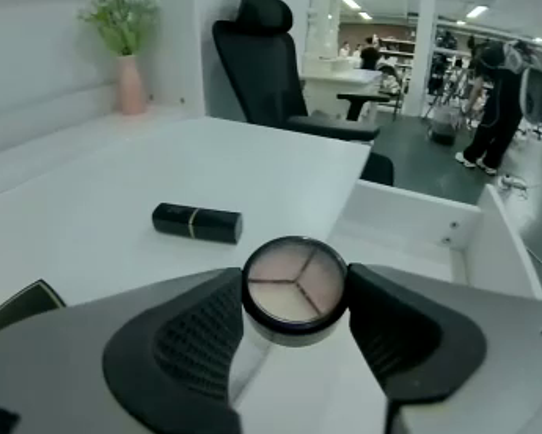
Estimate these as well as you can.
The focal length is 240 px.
measured depth of the makeup pot at [294, 283]	3.8 inches
measured depth of the spot at [110, 117]	18.4 inches
the spot at [247, 305] to the makeup pot at [294, 283] straight line	0.8 inches
farthest of the spot at [225, 326] and the spot at [462, 55]	the spot at [462, 55]
viewer distance to the spot at [175, 165]	11.7 inches
the spot at [117, 115] observed depth	18.6 inches
the spot at [247, 305] depth	3.8 inches
